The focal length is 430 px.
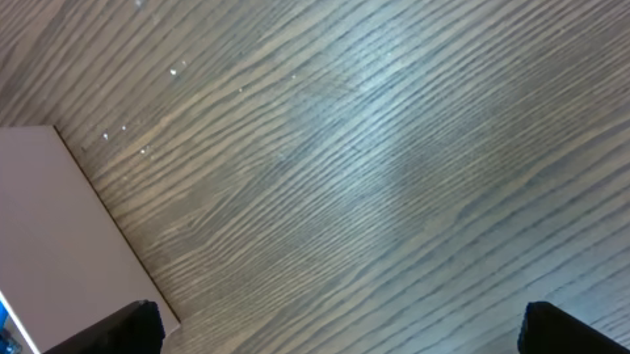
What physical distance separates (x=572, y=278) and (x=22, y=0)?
43.3 centimetres

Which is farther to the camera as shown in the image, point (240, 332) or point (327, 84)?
point (240, 332)

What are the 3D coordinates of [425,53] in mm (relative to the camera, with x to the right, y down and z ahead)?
(68, -76, 256)

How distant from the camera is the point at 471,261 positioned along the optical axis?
0.882 feet

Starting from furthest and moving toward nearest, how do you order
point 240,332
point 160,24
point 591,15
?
point 240,332
point 160,24
point 591,15

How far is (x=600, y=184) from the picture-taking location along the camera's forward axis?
24.1cm

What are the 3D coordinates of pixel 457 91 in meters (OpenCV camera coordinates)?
(0.087, -0.053, 0.255)

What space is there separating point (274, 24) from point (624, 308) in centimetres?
28.1

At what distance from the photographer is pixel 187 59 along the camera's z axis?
0.30 metres

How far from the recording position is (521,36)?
0.788ft

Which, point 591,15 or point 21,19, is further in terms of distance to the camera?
point 21,19

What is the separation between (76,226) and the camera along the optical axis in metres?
0.30

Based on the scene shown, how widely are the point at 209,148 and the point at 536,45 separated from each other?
0.725 feet

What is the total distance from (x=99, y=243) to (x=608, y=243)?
0.34 meters

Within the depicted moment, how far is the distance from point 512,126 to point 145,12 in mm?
258

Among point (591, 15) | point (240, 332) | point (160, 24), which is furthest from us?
point (240, 332)

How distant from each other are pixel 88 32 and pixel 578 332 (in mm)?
350

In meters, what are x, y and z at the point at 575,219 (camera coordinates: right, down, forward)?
(0.157, 0.026, 0.248)

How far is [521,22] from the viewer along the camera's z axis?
0.24 meters

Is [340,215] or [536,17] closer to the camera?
[536,17]

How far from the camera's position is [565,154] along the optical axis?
244 millimetres

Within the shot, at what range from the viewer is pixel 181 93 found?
30.4 centimetres

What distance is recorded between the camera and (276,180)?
0.30 m
